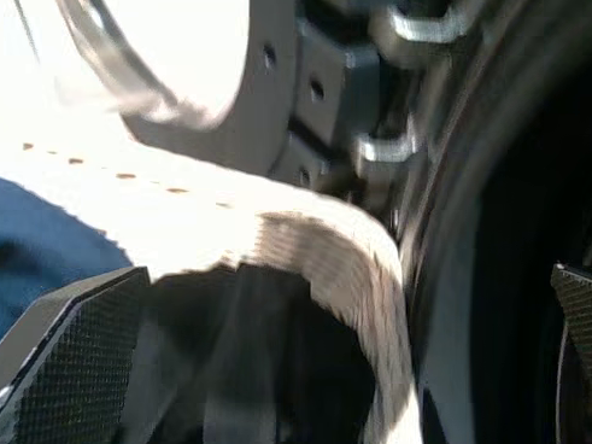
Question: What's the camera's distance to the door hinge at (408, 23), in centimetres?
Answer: Depth: 16.4 centimetres.

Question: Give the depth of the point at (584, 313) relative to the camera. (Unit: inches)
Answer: The camera is 3.7 inches from the point at (584, 313).

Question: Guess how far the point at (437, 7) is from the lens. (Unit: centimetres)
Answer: 16.0 centimetres from the camera.

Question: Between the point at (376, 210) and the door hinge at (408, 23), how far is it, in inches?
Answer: Close to 3.4 inches.

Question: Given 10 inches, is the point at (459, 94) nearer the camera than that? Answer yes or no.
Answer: Yes.

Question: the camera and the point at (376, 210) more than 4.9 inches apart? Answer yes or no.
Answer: Yes.

